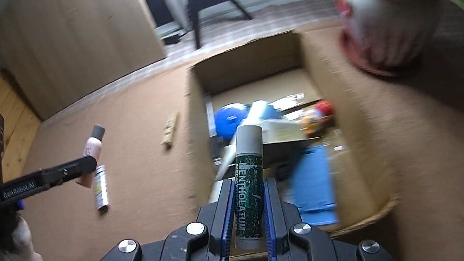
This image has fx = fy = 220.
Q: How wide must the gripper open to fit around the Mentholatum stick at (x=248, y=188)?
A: 1.4cm
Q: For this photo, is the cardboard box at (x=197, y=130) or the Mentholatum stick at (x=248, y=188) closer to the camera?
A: The Mentholatum stick
